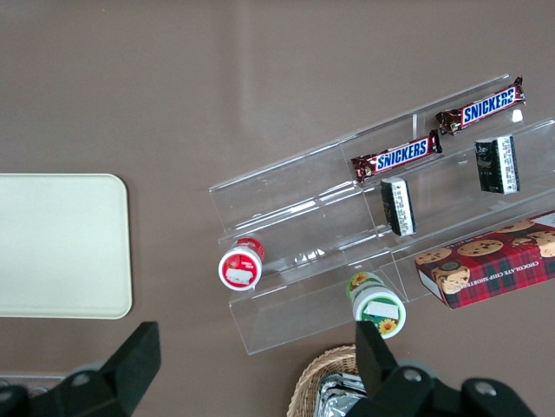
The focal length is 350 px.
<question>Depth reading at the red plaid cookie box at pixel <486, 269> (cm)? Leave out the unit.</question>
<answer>36.4</answer>
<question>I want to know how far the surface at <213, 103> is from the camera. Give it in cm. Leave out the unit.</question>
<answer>56.8</answer>
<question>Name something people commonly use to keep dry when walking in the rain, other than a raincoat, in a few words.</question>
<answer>An umbrella</answer>
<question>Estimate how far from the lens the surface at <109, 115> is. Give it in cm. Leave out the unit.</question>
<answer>57.8</answer>
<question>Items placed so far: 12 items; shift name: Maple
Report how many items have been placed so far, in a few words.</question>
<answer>12 items</answer>
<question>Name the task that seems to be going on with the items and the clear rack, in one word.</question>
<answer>Stocking</answer>
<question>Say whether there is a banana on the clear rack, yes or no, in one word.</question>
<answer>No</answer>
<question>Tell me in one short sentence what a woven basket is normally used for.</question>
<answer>It is used for holding or carrying things.</answer>
